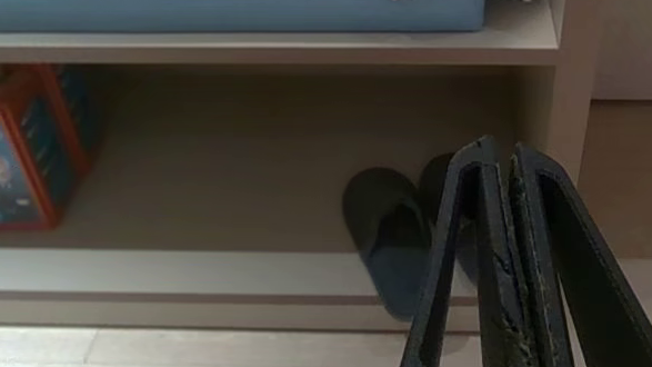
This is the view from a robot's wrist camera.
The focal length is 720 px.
Can you tell how far the surface at (409,140) is from the camera?
Options: 110.2 centimetres | 186.0 centimetres | 529.5 centimetres | 313.8 centimetres

110.2 centimetres

Tell which is farther away: the surface at (188,269) or the surface at (449,55).
Options: the surface at (449,55) | the surface at (188,269)

the surface at (188,269)

Looking at this photo, what's the depth of the surface at (97,22)?
Options: 73.1 centimetres | 33.9 centimetres | 107.3 centimetres | 49.8 centimetres

73.1 centimetres

Measure the surface at (39,319) to the surface at (188,269), straight line.
Options: 11.3 centimetres | 21.5 centimetres

21.5 centimetres

